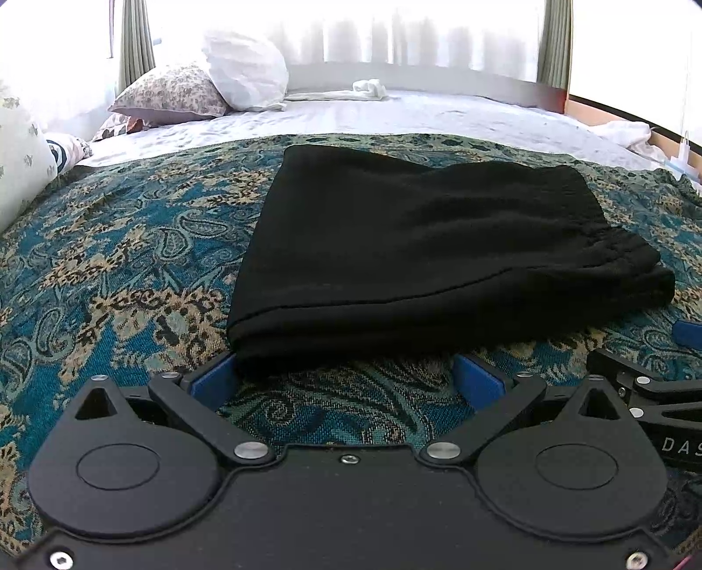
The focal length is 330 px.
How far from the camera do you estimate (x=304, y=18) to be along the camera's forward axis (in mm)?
1190

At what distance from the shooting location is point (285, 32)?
1.227 meters

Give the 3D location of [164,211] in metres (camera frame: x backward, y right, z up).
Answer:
(-0.289, -0.187, 0.067)

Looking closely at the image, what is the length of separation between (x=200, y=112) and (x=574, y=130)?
1.187m

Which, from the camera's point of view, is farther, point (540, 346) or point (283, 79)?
point (283, 79)

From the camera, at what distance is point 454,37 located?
124.0 cm

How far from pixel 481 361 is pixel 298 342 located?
0.251ft

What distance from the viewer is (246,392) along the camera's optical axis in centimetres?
13.2

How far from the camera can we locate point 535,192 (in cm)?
26.3

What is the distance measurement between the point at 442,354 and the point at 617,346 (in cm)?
12.0

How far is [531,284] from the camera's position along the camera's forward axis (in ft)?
0.501

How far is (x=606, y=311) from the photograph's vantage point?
0.161m

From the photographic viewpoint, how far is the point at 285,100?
1052 millimetres

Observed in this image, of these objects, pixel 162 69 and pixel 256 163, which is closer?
pixel 256 163

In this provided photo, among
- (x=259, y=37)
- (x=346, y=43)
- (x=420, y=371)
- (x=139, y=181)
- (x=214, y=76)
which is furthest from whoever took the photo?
(x=346, y=43)

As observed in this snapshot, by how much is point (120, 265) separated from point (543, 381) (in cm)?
27.5

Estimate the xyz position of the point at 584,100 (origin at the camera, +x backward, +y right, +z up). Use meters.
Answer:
(-1.102, 1.130, 0.849)

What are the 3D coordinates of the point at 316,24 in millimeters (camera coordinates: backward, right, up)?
(-1210, -157, 1196)

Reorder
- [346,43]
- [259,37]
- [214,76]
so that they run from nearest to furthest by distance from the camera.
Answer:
1. [214,76]
2. [259,37]
3. [346,43]

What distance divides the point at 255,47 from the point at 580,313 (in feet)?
3.666

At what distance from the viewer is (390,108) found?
0.851 meters

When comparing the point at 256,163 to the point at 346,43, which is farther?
the point at 346,43

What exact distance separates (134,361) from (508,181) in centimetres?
32.9
